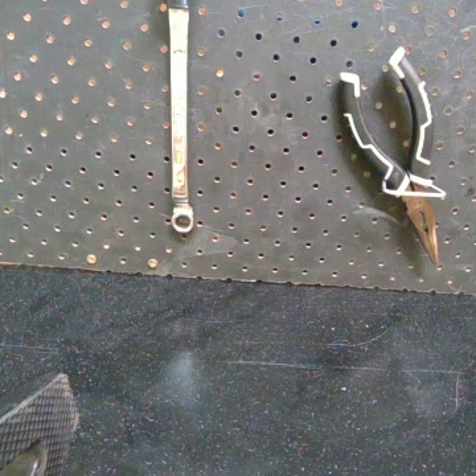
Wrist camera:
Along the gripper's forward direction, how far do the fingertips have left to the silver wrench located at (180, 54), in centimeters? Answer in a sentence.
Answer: To be level with the silver wrench located at (180, 54), the gripper must still advance 25.0 centimeters.
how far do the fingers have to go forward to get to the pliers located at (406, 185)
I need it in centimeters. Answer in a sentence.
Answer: Counting only the direction the gripper points, the pliers located at (406, 185) is ahead of the jaw tips by 24.8 centimeters.
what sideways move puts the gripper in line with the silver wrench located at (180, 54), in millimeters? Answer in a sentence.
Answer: To line the gripper up with the silver wrench located at (180, 54), it needs to move 70 millimeters to the left.
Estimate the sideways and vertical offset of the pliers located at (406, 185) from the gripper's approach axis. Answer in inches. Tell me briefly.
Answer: Move 3.9 inches to the right and 1.4 inches down.
